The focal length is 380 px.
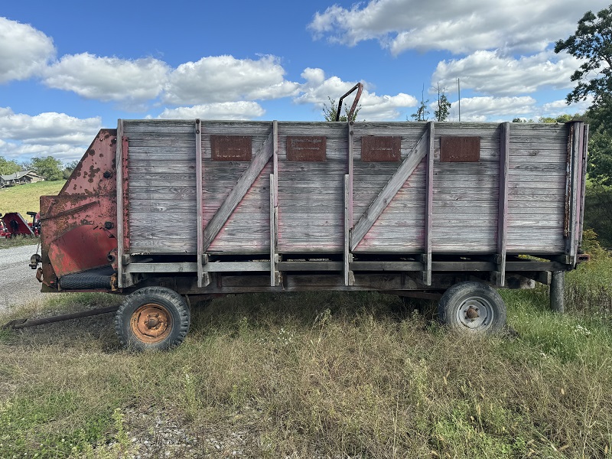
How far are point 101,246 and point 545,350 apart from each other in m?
5.51

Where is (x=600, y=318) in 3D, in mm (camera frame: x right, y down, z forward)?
(4144, 1256, 5320)

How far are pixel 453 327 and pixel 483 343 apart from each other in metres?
0.47

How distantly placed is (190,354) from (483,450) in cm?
316

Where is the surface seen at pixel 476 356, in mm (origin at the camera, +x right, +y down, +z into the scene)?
(1809, 1339, 3994)

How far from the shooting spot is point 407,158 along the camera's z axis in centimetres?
459

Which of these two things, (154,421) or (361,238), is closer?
(154,421)

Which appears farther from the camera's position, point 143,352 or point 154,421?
point 143,352

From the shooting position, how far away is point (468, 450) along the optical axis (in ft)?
8.87

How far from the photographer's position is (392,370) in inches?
154

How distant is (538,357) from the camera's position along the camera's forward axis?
3961mm

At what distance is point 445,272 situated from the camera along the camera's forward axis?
5.06 meters

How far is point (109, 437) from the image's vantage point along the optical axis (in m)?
3.10

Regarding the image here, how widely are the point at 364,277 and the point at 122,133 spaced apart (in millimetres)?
3477

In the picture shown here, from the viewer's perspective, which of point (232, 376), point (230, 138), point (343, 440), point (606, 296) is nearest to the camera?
point (343, 440)

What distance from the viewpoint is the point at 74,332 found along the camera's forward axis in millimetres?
5512

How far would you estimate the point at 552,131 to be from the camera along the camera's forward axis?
4598mm

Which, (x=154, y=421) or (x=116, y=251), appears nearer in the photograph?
(x=154, y=421)

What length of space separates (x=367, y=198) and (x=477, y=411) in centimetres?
252

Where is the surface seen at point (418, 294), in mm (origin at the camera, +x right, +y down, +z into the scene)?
(1534, 895, 5168)

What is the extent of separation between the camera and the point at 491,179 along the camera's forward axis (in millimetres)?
4629

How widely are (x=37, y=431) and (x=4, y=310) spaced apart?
4.99 metres

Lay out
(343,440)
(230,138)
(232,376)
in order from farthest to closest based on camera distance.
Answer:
1. (230,138)
2. (232,376)
3. (343,440)
